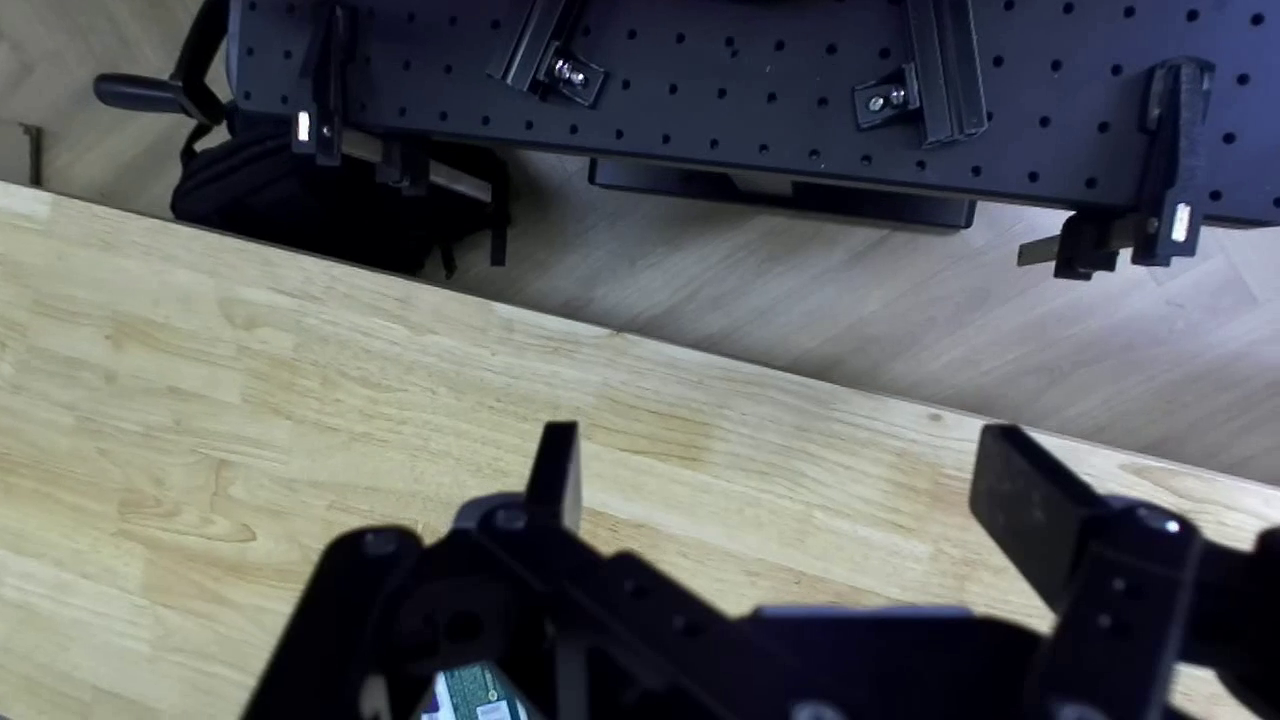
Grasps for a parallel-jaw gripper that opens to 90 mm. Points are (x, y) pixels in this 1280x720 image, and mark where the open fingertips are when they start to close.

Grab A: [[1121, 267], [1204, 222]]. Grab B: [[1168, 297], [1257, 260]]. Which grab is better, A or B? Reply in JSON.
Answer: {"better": "A", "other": "misses"}

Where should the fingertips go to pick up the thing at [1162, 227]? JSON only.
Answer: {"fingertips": [[1117, 165], [1214, 178]]}

